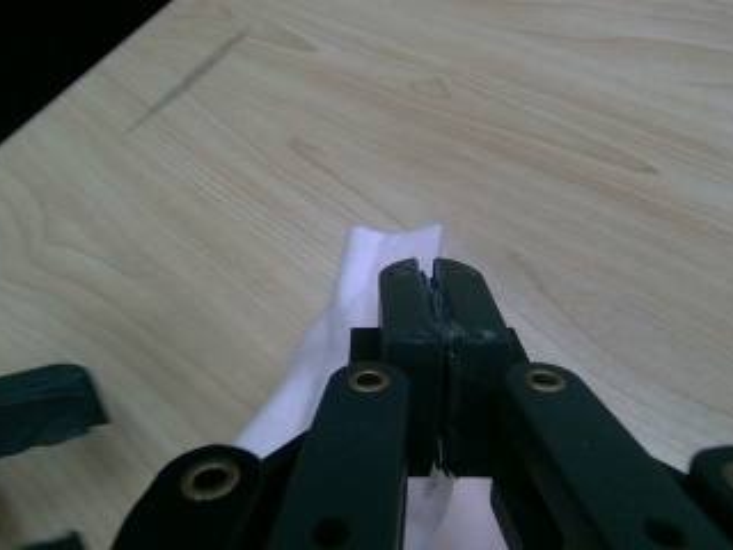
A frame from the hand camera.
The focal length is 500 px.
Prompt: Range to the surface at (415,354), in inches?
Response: Maybe 3.1 in.

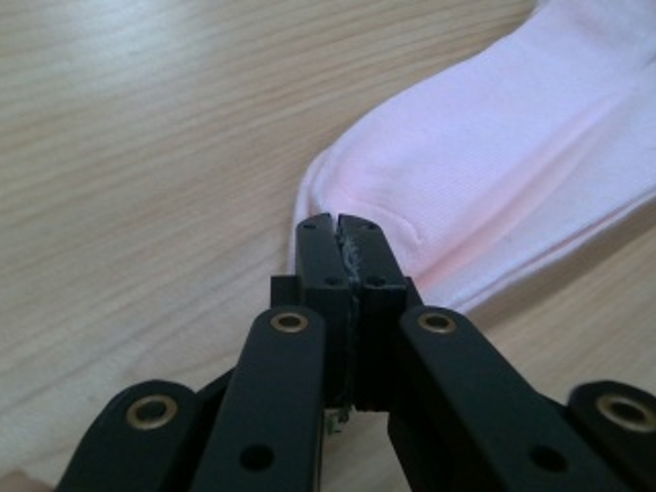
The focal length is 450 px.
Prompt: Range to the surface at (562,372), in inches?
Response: Maybe 4.7 in.

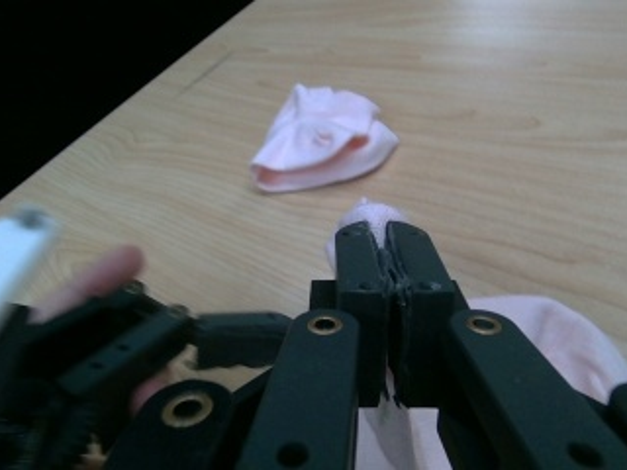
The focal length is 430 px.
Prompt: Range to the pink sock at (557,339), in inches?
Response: Maybe 6.5 in.

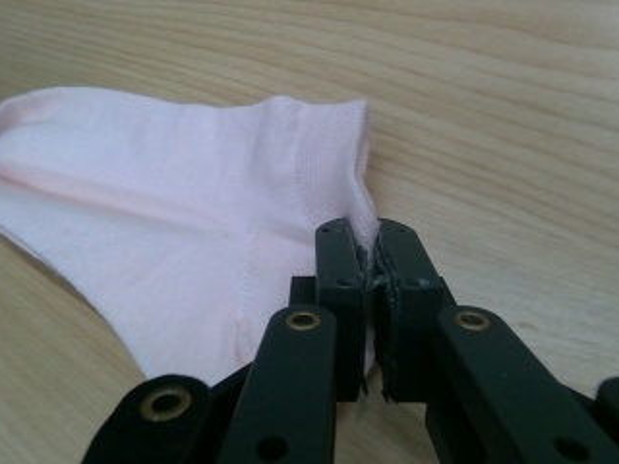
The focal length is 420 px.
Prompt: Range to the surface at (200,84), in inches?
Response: Maybe 6.8 in.

